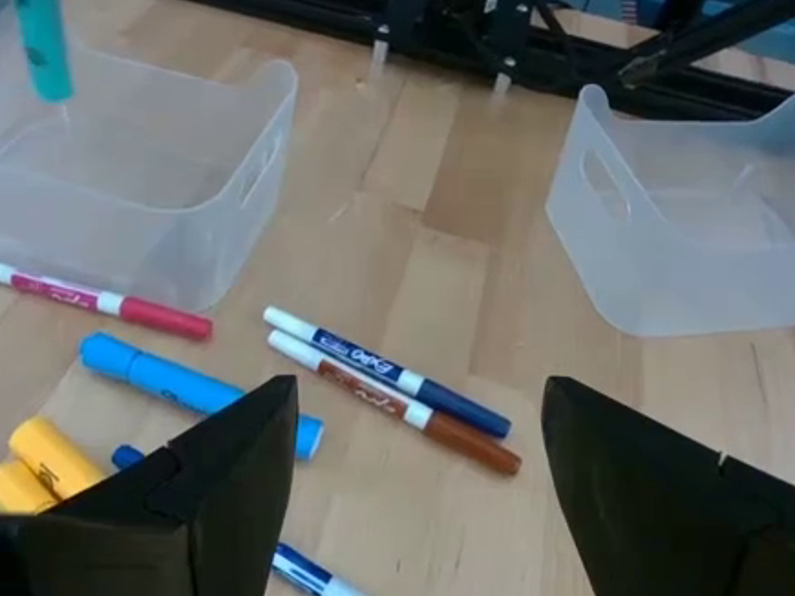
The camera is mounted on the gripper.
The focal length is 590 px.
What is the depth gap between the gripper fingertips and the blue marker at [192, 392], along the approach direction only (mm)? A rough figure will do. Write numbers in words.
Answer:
one hundred forty-one millimetres
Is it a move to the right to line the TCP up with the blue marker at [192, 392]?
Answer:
no
